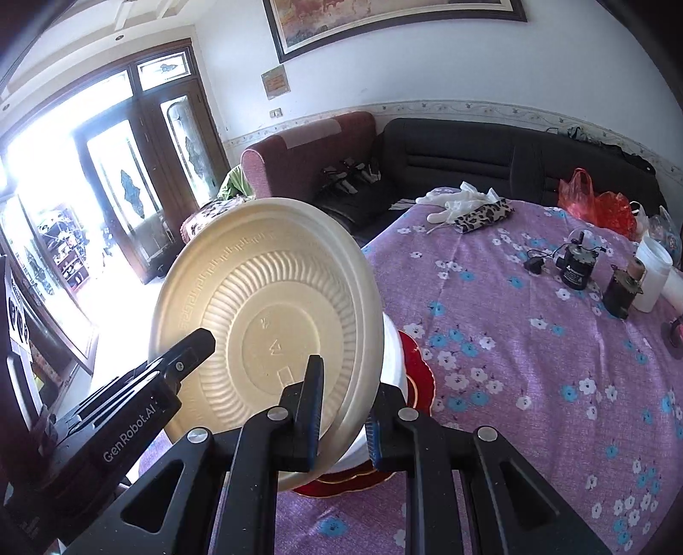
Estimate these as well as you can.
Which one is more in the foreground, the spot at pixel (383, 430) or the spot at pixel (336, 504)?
the spot at pixel (383, 430)
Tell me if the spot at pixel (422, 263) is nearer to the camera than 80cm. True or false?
true
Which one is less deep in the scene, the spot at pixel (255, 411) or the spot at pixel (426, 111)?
the spot at pixel (255, 411)
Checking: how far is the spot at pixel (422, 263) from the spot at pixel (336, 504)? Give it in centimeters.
36.5cm
